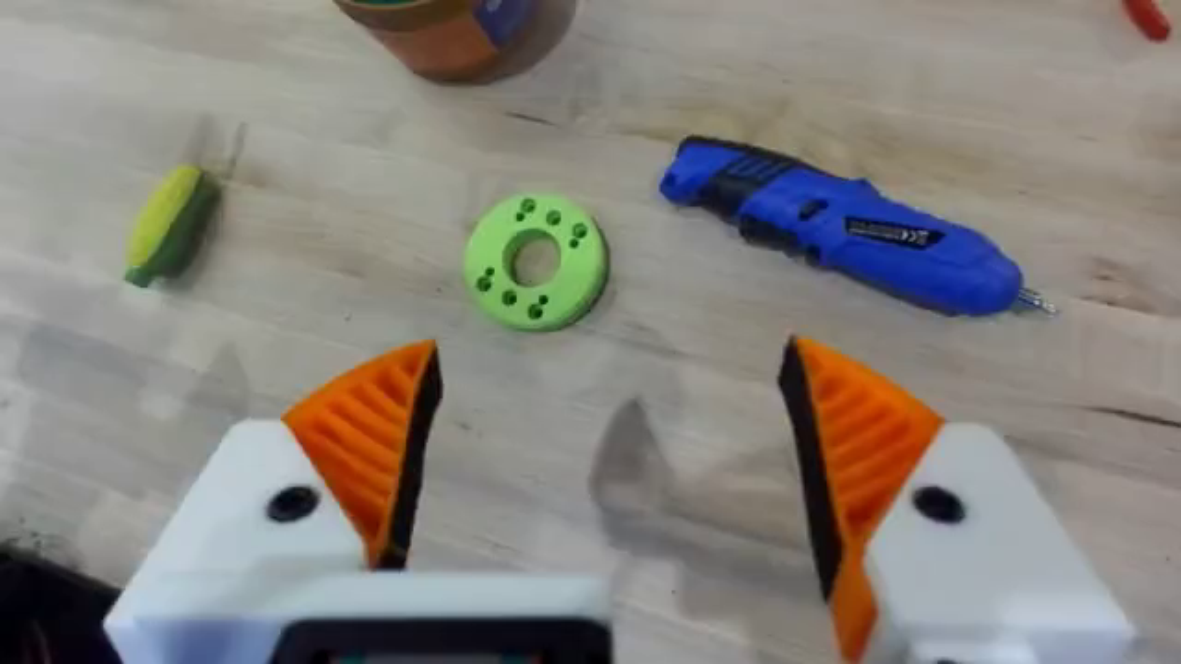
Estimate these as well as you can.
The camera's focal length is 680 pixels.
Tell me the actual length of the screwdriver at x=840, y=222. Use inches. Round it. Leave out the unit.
9
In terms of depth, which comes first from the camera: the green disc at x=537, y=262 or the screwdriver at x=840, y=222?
screwdriver
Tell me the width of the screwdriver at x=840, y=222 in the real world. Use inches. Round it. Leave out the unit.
2
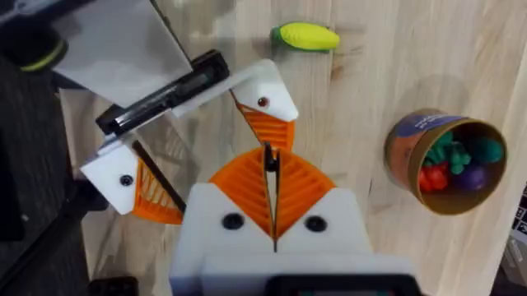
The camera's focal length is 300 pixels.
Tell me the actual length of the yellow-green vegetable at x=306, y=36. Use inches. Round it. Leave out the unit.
4
